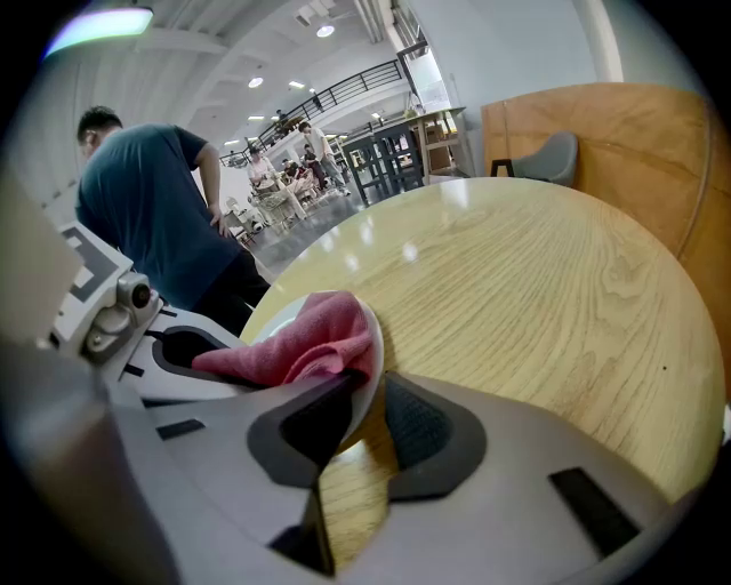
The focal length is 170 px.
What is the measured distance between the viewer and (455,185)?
29.6 cm

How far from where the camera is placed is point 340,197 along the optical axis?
10.891 ft

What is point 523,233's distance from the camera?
0.148m

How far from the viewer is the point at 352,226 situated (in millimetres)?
322

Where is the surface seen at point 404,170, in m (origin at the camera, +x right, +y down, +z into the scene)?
(0.560, -1.728, 2.275)

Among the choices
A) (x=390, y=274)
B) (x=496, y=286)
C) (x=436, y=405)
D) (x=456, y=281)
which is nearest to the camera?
(x=436, y=405)

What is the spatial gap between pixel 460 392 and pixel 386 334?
2.90 inches

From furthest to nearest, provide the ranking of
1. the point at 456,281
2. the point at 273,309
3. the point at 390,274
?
the point at 273,309, the point at 390,274, the point at 456,281

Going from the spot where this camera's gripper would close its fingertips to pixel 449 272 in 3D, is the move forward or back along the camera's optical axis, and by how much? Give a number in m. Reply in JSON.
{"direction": "forward", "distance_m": 0.047}

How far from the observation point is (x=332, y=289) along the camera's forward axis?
20.3 cm

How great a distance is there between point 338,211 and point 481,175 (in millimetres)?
2021

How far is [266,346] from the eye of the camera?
11.0cm

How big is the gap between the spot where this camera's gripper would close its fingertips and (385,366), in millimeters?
23

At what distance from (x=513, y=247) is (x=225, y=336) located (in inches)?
11.18

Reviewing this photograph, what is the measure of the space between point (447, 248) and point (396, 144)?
8.234ft

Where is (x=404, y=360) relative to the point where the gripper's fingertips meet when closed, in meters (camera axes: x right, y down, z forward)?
(0.033, 0.001, 0.007)

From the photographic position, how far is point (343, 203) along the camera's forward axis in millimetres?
2807

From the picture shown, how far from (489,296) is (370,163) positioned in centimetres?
238.5

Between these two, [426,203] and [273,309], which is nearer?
[273,309]

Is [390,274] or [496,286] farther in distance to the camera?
[390,274]

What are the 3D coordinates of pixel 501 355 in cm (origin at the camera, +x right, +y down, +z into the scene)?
(8.6, 4.6, 8.9)

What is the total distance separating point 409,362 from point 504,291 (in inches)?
3.75

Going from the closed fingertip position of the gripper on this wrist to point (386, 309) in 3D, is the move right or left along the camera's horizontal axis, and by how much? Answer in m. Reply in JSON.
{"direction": "right", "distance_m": 0.024}

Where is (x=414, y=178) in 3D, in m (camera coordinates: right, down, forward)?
(0.657, -1.514, 2.163)

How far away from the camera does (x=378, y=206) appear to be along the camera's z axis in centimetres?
35.4

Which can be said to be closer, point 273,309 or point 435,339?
point 435,339

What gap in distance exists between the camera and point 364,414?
9.0 cm
